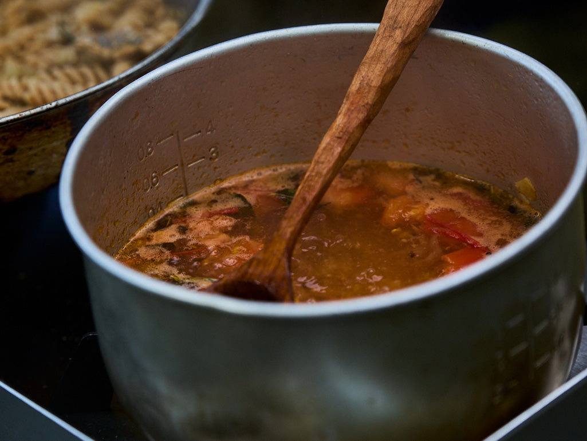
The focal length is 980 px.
Operator: Tell me the distance from the camera to the red pepper piece at column 452, row 227. Reply in plain English.
Robot: That's 0.289 meters.
